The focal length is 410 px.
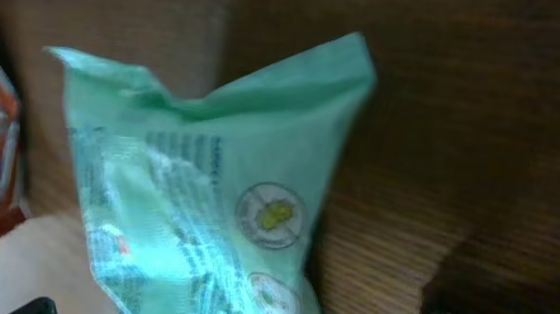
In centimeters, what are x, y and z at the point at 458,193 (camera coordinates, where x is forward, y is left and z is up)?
(8.8, -3.6, -0.7)

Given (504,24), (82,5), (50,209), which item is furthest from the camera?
(50,209)

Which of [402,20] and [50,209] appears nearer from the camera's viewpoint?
[402,20]

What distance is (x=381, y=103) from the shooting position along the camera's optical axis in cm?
9.2

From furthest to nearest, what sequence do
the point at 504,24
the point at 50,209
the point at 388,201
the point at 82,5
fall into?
1. the point at 50,209
2. the point at 82,5
3. the point at 388,201
4. the point at 504,24

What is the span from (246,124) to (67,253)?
172mm

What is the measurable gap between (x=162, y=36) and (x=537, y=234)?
4.32 inches

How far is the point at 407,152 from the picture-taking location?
92 millimetres

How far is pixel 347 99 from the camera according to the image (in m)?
0.094

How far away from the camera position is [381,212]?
9.9 centimetres

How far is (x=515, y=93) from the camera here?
78 mm

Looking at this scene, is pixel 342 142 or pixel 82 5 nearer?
pixel 342 142

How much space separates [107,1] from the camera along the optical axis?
139 mm

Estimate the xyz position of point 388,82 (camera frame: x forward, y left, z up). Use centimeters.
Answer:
(9.0, -2.3, 1.6)

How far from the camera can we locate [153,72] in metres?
0.134

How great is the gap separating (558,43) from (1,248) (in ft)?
1.116

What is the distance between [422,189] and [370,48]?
1.27 inches

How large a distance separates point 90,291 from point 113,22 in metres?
0.143

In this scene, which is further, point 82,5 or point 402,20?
point 82,5

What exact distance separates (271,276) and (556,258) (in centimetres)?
5.8

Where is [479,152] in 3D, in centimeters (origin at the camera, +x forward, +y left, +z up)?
(8.3, -3.8, 0.1)

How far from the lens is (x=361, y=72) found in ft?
0.303

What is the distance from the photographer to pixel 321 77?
0.317 ft
